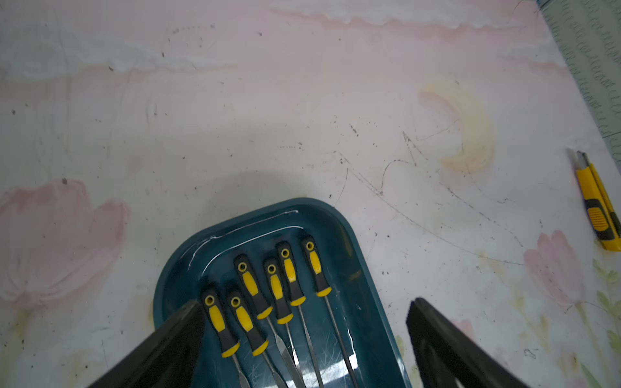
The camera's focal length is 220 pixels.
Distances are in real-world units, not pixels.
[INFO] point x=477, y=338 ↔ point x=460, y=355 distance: 295 millimeters.
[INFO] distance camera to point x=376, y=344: 201 millimeters.
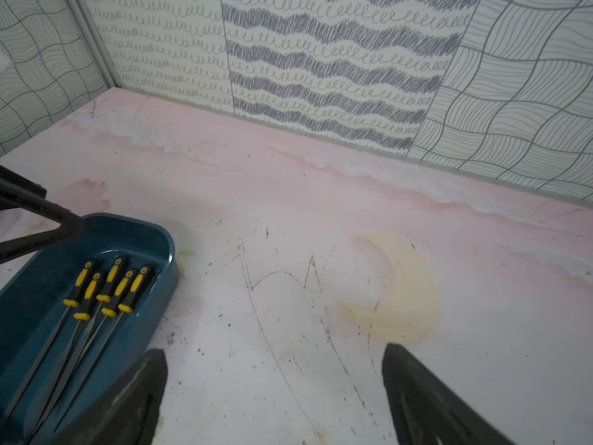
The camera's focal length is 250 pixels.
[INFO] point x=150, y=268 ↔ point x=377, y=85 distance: 482 millimeters.
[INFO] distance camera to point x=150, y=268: 327 millimeters.
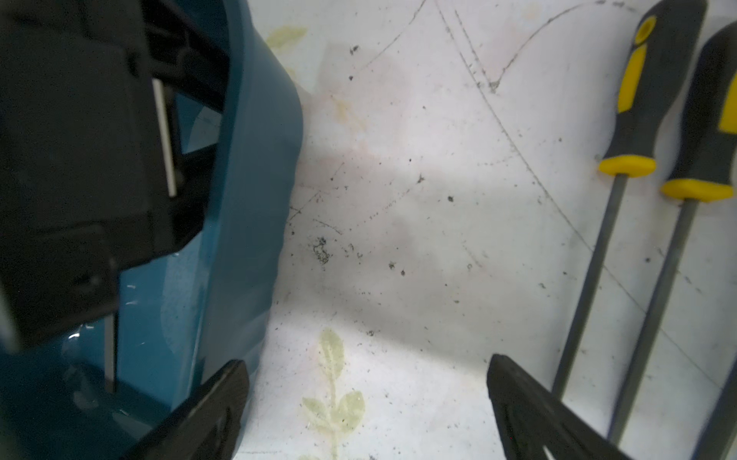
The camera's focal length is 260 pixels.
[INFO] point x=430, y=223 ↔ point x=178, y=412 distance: 112 millimeters.
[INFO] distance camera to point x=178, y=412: 69 millimeters.
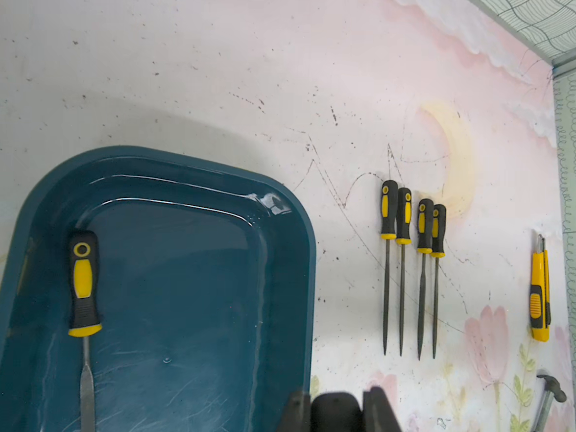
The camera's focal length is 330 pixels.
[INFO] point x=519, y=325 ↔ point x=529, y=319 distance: 31 millimeters.
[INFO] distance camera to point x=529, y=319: 474 millimeters.
